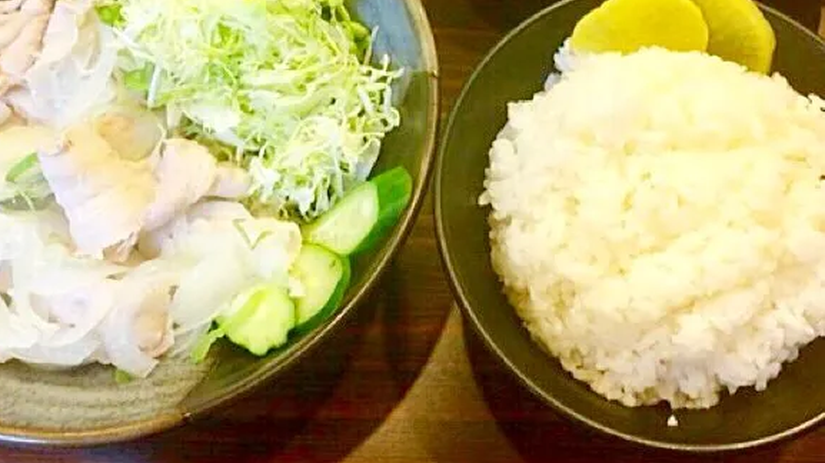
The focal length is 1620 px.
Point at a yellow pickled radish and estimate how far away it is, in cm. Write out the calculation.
Pixel: (642, 22)
Edges: (575, 29), (702, 17)
Size in pixels = √((702 - 575)² + (29 - 17)²) = 128 px
True size ≈ 5.3 cm
Depth = focal length × true size / size in pixels = 1620 × 5.3 / 128 = 67.1 cm
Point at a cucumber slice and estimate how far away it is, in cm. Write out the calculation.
Pixel: (362, 215)
Edges: (319, 245), (411, 179)
Size in pixels = √((411 - 319)² + (245 - 179)²) = 113 px
True size ≈ 4.6 cm
Depth = focal length × true size / size in pixels = 1620 × 4.6 / 113 = 65.9 cm
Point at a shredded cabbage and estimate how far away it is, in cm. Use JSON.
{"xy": [252, 47], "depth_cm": 71.6}
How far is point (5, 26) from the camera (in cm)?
72.1
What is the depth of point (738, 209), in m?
0.636
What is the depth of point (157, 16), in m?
0.713
